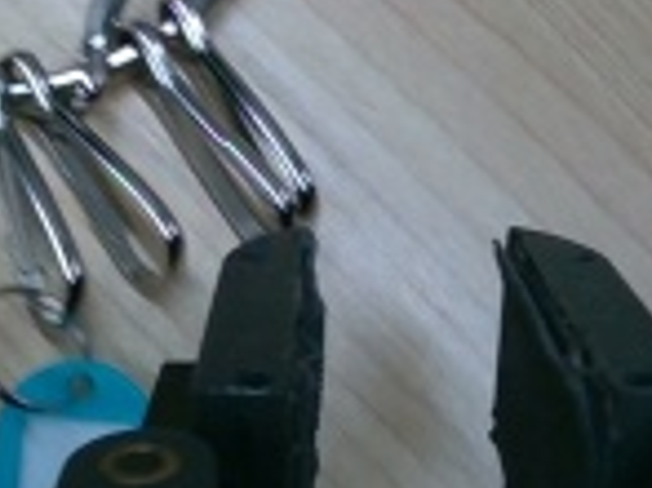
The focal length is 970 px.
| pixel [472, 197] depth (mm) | 142 |
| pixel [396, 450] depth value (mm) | 134 |
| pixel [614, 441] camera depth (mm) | 73 |
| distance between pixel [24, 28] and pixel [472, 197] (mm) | 70 |
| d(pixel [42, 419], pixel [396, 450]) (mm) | 48 |
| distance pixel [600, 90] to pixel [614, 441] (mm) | 86 |
